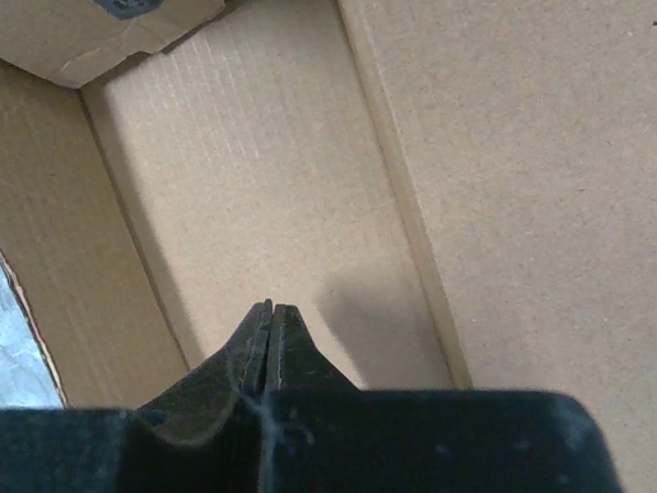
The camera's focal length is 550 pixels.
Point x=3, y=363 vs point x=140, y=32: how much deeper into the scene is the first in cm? About 6.4 centimetres.
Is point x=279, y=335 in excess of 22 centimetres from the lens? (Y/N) N.
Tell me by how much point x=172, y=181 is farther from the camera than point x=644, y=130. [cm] About 3.3 centimetres.
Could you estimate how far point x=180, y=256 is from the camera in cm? About 18.1 centimetres.
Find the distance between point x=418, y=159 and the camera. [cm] About 15.3 centimetres.
